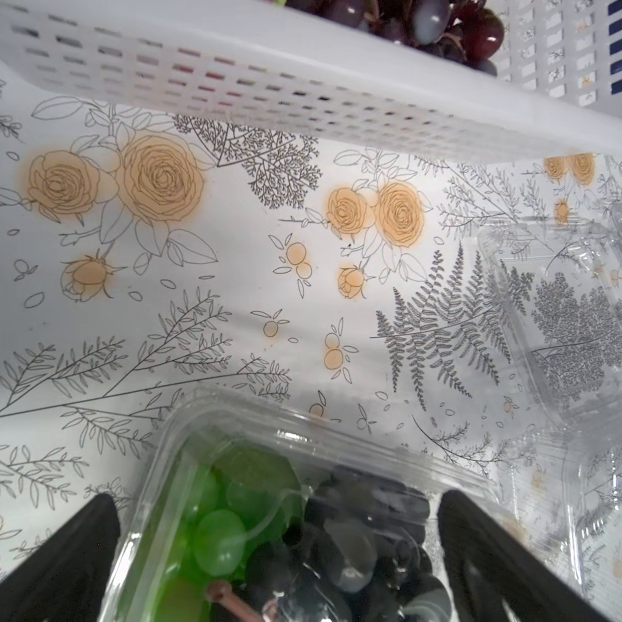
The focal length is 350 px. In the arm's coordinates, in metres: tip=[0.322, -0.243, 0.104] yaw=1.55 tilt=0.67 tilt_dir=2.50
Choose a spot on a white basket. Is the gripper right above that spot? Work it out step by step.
White basket: at (69, 37)
Where the gripper would land: (201, 428)
Offset right in the image ≈ -0.054 m
Offset up in the image ≈ 0.120 m
Image right, in the arm's axes = (cos(yaw), sin(yaw)) = (cos(1.55), sin(1.55)) = (0.021, 1.000)
Image up, in the arm's axes = (-sin(yaw), cos(yaw)) = (-1.000, 0.021)
Move = offset right * image right + offset up * image up = -0.054 * (0.021, 1.000) + 0.120 * (-1.000, 0.021) = (-0.121, -0.051) m
Goal = tip + move = (0.322, -0.243) + (-0.121, -0.051) = (0.201, -0.294) m
Length of the move = sqrt((-0.121)^2 + (-0.051)^2) = 0.131 m
Lined up (within 0.02 m)? 0.131 >= 0.02, so no
